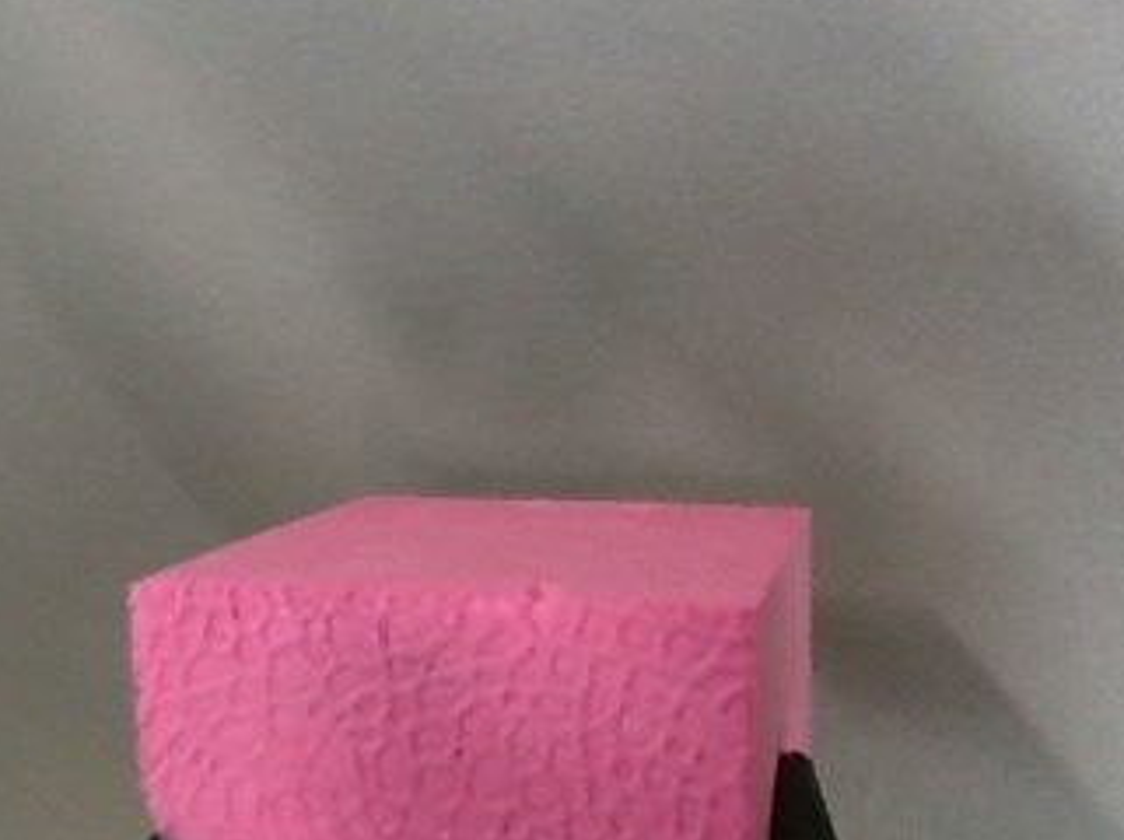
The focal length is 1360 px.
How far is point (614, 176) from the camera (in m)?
0.21
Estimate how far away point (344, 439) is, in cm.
23.0
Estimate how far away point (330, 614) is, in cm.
12.6
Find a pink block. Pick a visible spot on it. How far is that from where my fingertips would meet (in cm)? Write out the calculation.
Where the fingertips would meet: pixel (507, 810), depth ≈ 16.4 cm
Pink block: pixel (460, 740), depth ≈ 12.4 cm
Forward = object depth - fingertip depth = 12.4 - 16.4 = -4.0 cm
Right of the fingertips ≈ -0.2 cm
Down from the fingertips ≈ -2.1 cm
Total distance = √(forward² + right² + down²) = √((-4.0)² + (-0.2)² + (-2.1)²) = 4.5 cm
